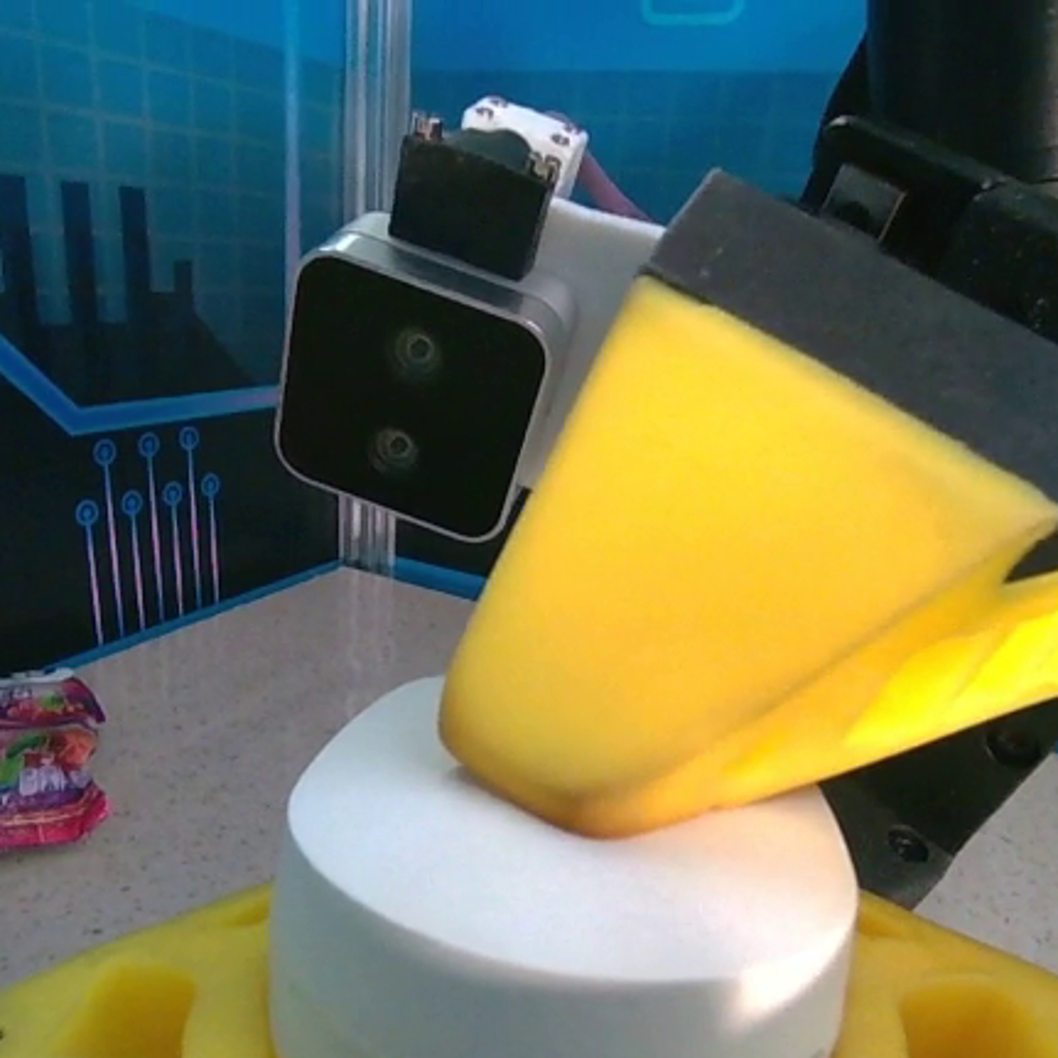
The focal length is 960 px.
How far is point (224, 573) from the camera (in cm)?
76.8
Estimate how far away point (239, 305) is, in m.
0.72
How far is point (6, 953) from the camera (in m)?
0.37
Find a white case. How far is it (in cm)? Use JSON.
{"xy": [558, 985], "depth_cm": 4.8}
